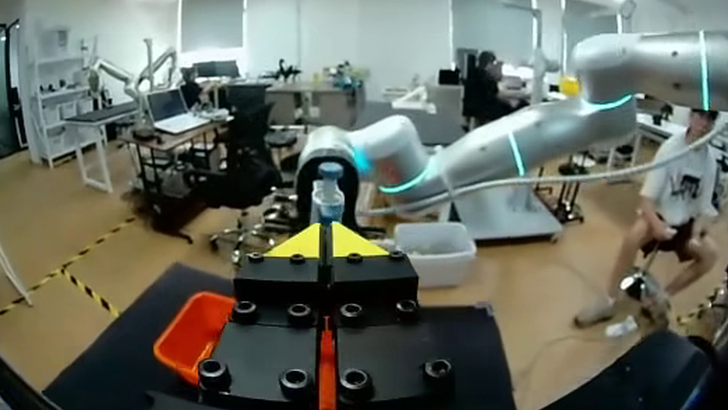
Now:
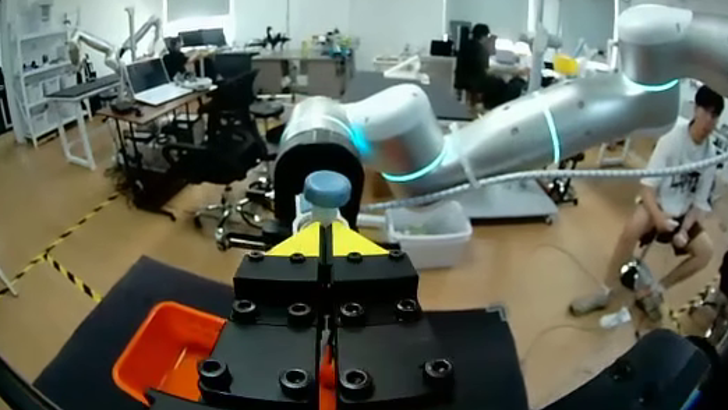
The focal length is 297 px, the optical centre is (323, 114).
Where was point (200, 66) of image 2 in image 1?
[214, 96]
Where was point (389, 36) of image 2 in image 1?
[399, 67]
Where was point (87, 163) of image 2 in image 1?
[104, 187]
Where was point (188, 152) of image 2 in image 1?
[207, 178]
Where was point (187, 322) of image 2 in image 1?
[218, 309]
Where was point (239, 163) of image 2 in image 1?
[254, 190]
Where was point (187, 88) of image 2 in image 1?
[205, 118]
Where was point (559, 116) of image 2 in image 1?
[520, 135]
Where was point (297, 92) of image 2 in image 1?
[310, 123]
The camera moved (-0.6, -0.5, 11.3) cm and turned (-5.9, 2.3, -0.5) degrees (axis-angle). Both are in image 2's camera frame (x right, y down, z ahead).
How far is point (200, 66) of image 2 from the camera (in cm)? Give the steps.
In image 1: (214, 96)
Lens distortion: too large to triangulate
Depth ≈ 452.7 cm
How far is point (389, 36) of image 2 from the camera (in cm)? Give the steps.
In image 1: (399, 67)
Lens distortion: small
Corrected for the turn = (399, 67) rotated by (5.9, -2.3, 0.5) degrees = (388, 36)
Parallax in x = 388 − 389 = -1 px, too small to triangulate
Depth ≈ 459.2 cm
